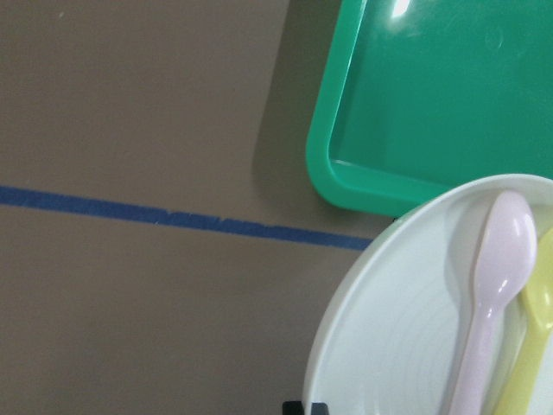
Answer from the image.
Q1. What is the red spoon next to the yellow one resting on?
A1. The spoon next to the yellow one is pale pink or lilac, not red, and it rests in a white dish.

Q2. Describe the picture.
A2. A white round dish holding a pale pink spoon and a yellow spoon sits beside a green plastic tray on a brownish surface with a dark blue line across it.

Q3. Is the camera more than 340 mm away from the plate at [397, 328]? Reply YES or NO.
A3. NO

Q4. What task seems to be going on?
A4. It looks like spoons are being placed into or taken out of a dish, though no gripper action is clearly visible.

Q5. Ranking the surface at [420, 156] and the surface at [474, 242] by distance from the camera, which comes out farther?
A5. Probably the surface at [420, 156].

Q6. What's the straight distance from the surface at [320, 37] over to the surface at [420, 156]?
A6. Close to 113 mm.

